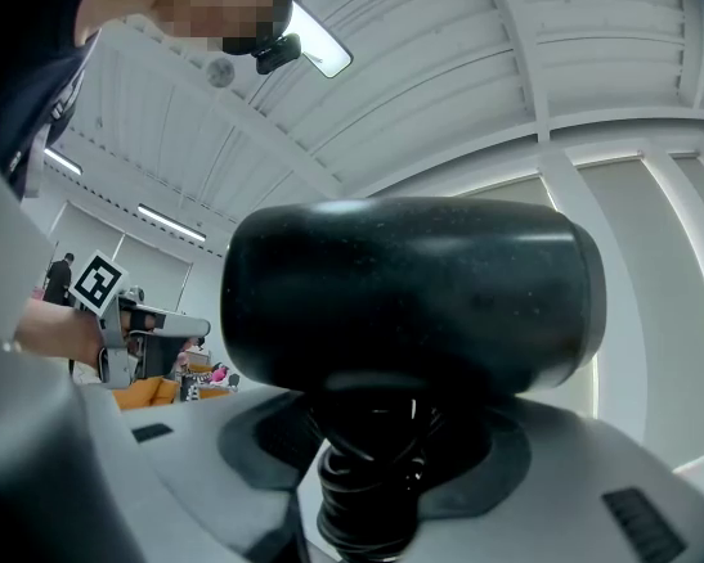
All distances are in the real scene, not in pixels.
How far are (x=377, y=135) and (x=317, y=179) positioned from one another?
71.9cm

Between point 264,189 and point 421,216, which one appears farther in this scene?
point 264,189

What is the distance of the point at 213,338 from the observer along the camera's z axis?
3.799m

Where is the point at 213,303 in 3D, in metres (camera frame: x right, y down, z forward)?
(-3.092, 0.506, 3.891)

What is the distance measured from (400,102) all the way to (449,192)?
0.872m

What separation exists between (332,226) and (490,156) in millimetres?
1955

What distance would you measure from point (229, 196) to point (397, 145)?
2.184m

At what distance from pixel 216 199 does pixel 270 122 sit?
4.986 feet

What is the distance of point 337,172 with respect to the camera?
74.52 inches

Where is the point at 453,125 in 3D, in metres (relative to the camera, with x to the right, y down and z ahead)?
(0.823, -1.322, 1.220)

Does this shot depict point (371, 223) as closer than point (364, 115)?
Yes

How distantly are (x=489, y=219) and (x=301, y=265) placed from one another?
6.6 centimetres

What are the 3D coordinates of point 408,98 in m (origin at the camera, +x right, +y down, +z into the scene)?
(0.399, -1.415, 1.108)

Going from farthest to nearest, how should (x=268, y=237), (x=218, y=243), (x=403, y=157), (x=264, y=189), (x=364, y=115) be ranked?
(x=218, y=243) > (x=264, y=189) > (x=403, y=157) > (x=364, y=115) > (x=268, y=237)

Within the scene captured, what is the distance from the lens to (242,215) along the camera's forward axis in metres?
2.650

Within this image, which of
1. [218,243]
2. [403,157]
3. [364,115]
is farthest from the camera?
[218,243]

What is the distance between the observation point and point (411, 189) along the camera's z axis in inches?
66.45

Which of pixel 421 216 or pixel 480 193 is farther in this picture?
pixel 480 193

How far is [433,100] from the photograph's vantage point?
3.564 ft

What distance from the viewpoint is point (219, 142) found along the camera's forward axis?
153.4 cm

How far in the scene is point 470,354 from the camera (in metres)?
0.054

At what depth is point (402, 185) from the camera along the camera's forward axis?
1.777m

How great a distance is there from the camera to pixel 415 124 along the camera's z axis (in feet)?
4.247
